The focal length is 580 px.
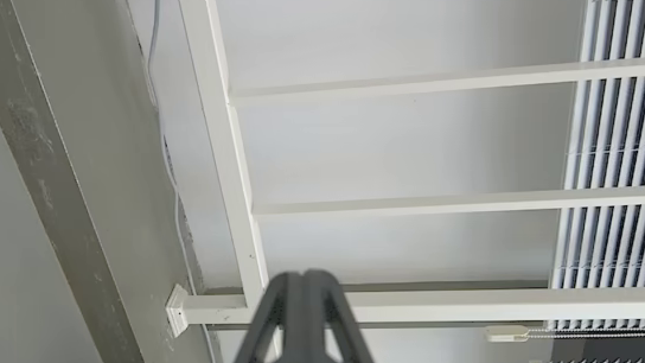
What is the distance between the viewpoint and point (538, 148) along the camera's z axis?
1.04m

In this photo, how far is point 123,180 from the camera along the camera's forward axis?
34.52 inches

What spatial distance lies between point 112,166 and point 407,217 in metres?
0.55

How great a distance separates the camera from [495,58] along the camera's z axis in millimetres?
1002

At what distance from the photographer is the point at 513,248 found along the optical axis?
109.6 cm

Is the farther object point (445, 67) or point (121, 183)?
point (445, 67)

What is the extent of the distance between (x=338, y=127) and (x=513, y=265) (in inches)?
16.55

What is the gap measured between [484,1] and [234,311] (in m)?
0.65

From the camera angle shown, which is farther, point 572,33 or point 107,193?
point 572,33

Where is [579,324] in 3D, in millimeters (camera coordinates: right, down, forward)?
(463, 258, 1053)

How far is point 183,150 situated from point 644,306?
0.83 meters

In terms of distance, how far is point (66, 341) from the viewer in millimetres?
798

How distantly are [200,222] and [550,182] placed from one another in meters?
0.66

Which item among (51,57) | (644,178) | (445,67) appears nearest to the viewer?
(51,57)

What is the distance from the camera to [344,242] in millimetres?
1132

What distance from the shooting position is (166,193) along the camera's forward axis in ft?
3.42

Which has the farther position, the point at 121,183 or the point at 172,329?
the point at 172,329

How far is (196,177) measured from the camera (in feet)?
3.69

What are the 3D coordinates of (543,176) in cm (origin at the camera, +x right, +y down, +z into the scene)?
(38.9, -0.7, 106.4)

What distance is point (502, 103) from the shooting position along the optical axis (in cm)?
101.1

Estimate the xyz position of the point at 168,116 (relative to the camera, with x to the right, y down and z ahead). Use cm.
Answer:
(-28.2, -11.8, 107.2)

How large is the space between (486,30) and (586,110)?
22.9 cm

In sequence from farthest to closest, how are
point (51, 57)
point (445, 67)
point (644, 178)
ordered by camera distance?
point (445, 67)
point (644, 178)
point (51, 57)
